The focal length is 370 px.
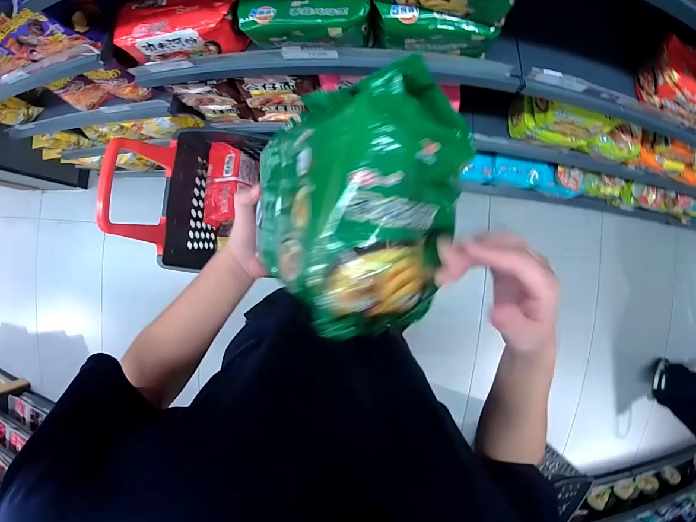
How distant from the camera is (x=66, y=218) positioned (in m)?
1.56

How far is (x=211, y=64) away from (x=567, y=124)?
82.7 cm

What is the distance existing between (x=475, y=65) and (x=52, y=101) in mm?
1301

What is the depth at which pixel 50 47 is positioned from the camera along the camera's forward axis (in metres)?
0.42

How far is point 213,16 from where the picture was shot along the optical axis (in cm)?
47.1

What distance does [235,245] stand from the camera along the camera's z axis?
0.40 meters

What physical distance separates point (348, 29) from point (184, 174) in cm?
66.0

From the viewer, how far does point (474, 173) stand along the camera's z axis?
1.24 meters

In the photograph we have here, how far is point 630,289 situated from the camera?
150.3cm

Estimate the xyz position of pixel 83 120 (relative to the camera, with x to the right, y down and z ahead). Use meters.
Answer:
(-0.800, -0.424, 0.833)

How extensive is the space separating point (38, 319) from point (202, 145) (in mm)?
1715

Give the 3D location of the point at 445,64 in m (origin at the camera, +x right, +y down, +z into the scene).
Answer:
(0.178, -0.342, 0.558)

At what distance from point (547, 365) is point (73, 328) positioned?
7.097ft

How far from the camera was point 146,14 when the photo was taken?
478mm

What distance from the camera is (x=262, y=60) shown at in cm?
60.2

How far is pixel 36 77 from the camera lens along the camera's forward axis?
54.8 centimetres

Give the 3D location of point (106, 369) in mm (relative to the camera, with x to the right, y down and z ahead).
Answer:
(-228, 108, 280)
